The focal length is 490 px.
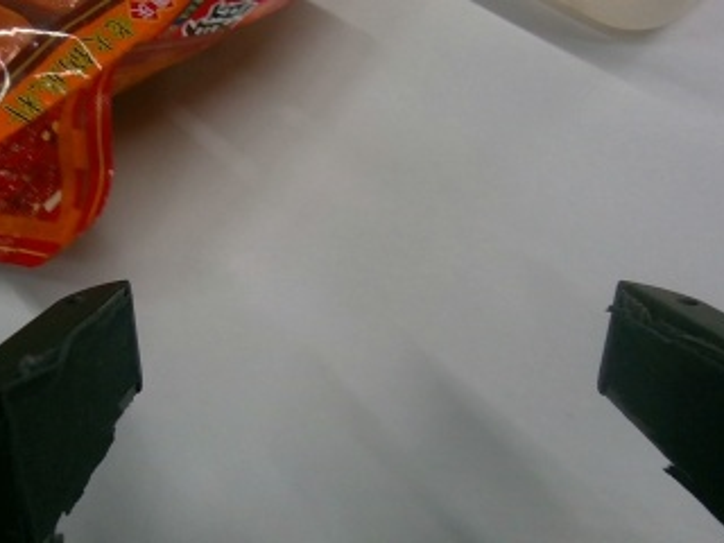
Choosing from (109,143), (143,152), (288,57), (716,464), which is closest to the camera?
(716,464)

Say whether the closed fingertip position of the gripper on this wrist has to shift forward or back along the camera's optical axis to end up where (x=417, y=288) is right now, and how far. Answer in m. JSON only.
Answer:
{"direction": "forward", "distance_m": 0.040}

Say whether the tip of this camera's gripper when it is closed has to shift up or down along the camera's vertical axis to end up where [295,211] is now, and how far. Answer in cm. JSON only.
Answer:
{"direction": "up", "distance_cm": 2.6}

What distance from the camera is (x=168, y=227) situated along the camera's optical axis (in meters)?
0.157

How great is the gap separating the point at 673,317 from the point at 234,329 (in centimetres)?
10.6

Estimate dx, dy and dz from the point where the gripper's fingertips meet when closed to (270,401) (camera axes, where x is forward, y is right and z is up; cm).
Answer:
(2.0, -2.5, -2.9)

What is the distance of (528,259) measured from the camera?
16.1 cm

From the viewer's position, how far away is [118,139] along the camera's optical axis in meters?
0.173

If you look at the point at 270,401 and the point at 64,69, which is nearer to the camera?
the point at 270,401

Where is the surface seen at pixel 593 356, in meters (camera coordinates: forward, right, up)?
(0.147, 0.066, -0.024)

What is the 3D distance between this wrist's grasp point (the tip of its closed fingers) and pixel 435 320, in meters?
0.042

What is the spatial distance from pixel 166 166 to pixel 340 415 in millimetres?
105

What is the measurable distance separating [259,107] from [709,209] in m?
0.163

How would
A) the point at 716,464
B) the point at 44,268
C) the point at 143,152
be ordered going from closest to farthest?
the point at 716,464, the point at 44,268, the point at 143,152

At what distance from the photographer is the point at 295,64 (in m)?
0.198

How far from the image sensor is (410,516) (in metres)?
0.122

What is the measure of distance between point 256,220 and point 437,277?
0.061 m

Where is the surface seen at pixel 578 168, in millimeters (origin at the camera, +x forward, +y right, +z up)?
(180, 76, 37)

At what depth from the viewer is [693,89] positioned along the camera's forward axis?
204 millimetres

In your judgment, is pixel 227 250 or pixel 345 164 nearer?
pixel 227 250

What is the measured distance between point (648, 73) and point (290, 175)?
0.501 feet

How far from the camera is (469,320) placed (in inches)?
5.87

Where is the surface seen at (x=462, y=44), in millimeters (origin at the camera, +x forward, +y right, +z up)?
(211, 42, 96)

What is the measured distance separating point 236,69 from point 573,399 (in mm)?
169

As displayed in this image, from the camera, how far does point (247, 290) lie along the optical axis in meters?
0.148

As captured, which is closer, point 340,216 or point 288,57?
point 340,216

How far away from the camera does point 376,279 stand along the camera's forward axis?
15.4cm
